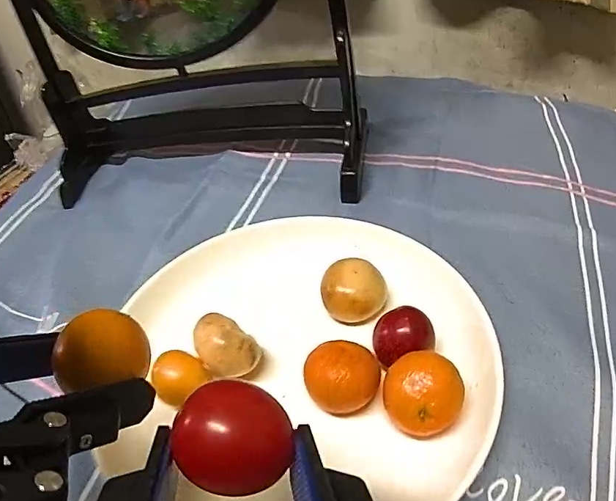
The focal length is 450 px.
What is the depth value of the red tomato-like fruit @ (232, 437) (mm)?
Roughly 95 mm.
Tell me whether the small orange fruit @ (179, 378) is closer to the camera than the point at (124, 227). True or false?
True.
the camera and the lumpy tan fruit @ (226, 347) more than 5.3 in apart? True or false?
True.
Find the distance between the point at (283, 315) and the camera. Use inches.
About 12.5 in from the camera.
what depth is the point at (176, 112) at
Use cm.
I'd say 48.4 cm.
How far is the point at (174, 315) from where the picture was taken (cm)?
Estimated at 32.1 cm.
